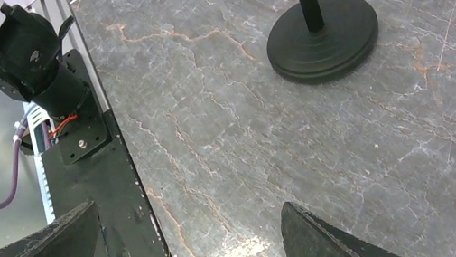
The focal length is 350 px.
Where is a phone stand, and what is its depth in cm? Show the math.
Pixel: (323, 36)
Edges: (286, 11), (377, 25)
Size in pixels = √((377 - 286)² + (25 - 11)²) = 92 px
True size ≈ 9.7 cm
Distance from the camera = focal length × true size / size in pixels = 350 × 9.7 / 92 = 36.9 cm
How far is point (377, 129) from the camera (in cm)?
32.1
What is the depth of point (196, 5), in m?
0.487
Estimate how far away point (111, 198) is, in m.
0.406
